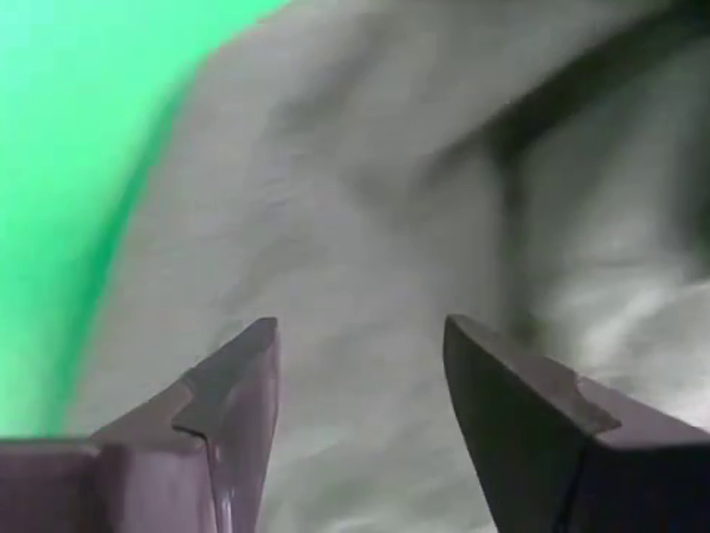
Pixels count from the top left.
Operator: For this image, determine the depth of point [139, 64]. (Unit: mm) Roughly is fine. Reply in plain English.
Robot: Point [139, 64] is at a depth of 194 millimeters.
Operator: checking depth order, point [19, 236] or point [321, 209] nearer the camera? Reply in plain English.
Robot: Of point [19, 236] and point [321, 209], nearest the camera position is point [19, 236].
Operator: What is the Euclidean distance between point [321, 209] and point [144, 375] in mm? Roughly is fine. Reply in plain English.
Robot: A straight line from point [321, 209] to point [144, 375] would be 108 millimeters long.
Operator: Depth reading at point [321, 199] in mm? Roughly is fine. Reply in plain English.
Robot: Point [321, 199] appears at a camera distance of 227 millimeters.
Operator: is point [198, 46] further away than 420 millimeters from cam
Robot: no
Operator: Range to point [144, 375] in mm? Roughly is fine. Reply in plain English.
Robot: In camera coordinates, point [144, 375] has a depth of 195 millimeters.
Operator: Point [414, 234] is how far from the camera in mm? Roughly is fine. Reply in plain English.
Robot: Point [414, 234] appears at a camera distance of 235 millimeters.
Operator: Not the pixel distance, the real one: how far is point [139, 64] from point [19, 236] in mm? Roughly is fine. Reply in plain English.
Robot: The distance of point [139, 64] from point [19, 236] is about 86 millimeters.
